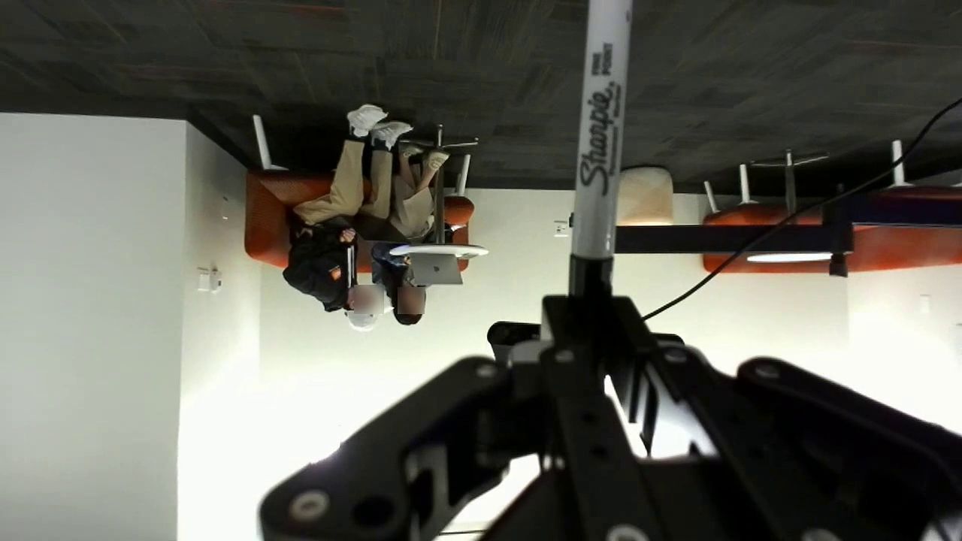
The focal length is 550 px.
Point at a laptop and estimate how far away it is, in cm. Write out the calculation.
Position in the image: (436, 271)
Edge pixels: (411, 269), (458, 269)
Apparent size = 458 - 411 = 47 px
Physical size ≈ 32.4 cm
Depth = focal length × physical size / apparent size = 550 × 32.4 / 47 = 379.1 cm
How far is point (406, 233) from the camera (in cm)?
361.4
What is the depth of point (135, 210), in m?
3.06
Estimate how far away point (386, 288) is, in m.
4.01
